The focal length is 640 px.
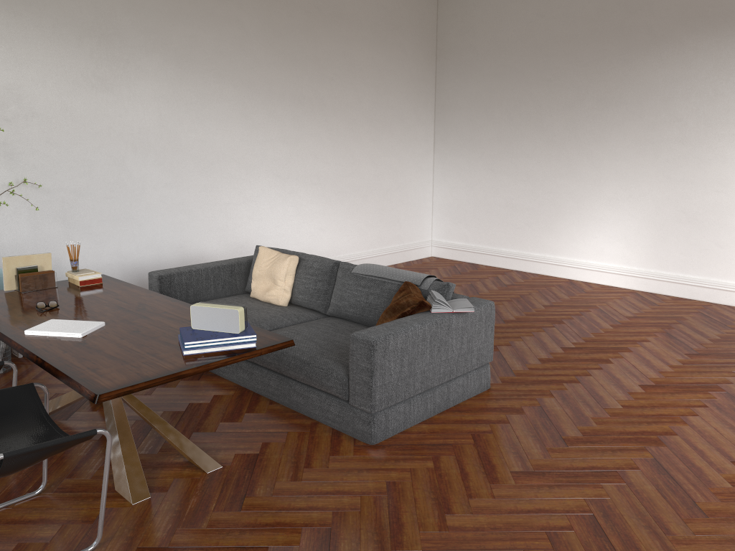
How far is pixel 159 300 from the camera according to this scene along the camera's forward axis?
3.99 meters

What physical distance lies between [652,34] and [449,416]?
5.20 m

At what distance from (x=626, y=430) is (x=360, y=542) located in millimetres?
1970

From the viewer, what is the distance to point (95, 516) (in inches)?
119

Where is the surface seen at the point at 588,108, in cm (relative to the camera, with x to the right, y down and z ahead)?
(261, -213, 750)

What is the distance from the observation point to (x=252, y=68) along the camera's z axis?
22.3ft

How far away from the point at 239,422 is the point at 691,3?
6.18m

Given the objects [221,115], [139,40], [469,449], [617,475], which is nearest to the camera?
[617,475]

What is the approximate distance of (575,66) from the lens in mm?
7532

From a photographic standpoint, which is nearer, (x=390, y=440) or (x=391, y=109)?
(x=390, y=440)

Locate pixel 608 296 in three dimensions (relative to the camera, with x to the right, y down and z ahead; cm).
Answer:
(270, 8, 715)

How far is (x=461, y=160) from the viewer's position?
29.1 ft

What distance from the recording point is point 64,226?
568 cm

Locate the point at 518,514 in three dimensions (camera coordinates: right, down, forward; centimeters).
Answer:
(72, 107, 304)

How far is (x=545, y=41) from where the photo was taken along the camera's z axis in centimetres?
773

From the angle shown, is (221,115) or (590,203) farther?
(590,203)

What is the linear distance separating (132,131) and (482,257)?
4909 millimetres

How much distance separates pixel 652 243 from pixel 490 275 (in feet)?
6.41

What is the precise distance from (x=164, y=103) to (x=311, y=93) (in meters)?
1.90

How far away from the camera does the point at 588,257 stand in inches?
308

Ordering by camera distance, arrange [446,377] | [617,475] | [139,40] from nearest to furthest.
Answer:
1. [617,475]
2. [446,377]
3. [139,40]

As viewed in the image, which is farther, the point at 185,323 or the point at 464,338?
the point at 464,338

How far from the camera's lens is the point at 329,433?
12.7 ft
